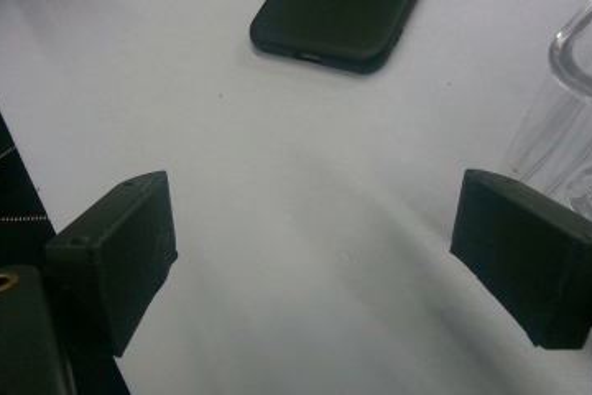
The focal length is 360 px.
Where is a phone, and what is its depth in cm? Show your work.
Location: (334, 33)
Opposite edges: (250, 37), (398, 37)
Size in the image = 398 - 250 = 148 px
True size ≈ 7.5 cm
Distance from the camera = focal length · true size / size in the image = 360 · 7.5 / 148 = 18.2 cm
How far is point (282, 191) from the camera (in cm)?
15.9
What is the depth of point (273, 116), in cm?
17.5
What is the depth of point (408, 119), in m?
0.155
